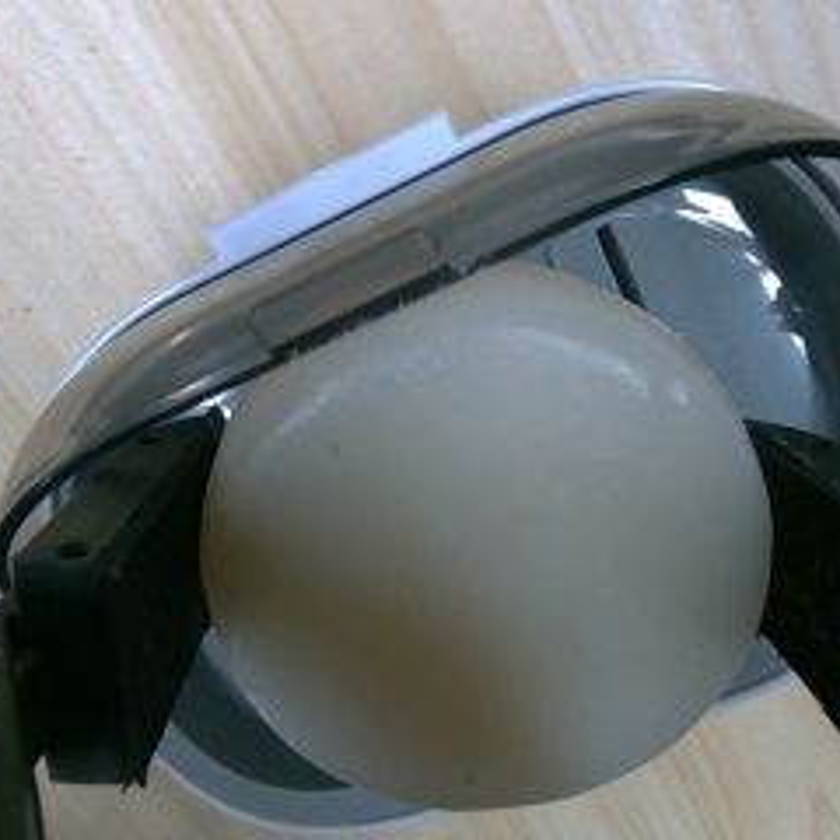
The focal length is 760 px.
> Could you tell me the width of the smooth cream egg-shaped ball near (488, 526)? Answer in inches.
2.4 inches, roughly.
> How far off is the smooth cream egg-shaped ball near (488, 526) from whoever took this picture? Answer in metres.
Around 0.078 metres.
